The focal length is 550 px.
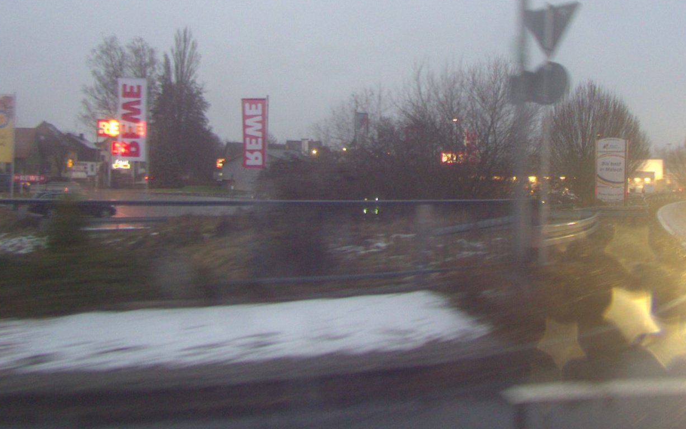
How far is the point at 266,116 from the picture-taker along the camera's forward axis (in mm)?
32312

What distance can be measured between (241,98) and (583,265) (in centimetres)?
2796

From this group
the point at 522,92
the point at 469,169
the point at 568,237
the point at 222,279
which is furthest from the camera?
the point at 469,169

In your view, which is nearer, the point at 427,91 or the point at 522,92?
the point at 522,92

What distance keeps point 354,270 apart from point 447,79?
12.6 metres

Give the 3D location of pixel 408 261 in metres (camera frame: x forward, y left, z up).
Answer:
(10.44, -1.24, -0.84)

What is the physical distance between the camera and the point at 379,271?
10.7 metres

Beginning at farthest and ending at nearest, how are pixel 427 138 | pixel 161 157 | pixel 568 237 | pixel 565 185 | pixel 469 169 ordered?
1. pixel 161 157
2. pixel 565 185
3. pixel 427 138
4. pixel 469 169
5. pixel 568 237

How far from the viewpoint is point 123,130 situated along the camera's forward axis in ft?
90.7

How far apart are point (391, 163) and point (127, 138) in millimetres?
14143

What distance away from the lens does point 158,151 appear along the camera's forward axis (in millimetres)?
73196

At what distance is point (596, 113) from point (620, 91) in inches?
68.8

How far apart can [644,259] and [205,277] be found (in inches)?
421

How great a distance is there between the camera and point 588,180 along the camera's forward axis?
884 inches

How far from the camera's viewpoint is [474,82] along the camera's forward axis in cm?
1908

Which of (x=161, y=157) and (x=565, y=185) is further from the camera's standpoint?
(x=161, y=157)

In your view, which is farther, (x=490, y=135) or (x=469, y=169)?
(x=490, y=135)

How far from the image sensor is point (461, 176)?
20.1 m

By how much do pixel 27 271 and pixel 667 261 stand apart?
856 centimetres

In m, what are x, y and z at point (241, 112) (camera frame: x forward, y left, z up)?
(32.12, 5.90, 5.76)

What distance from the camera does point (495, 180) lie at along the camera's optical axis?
66.7 feet

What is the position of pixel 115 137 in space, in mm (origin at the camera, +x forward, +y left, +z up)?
(27833, 11362, 3711)

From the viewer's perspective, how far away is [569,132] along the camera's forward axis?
1255 inches
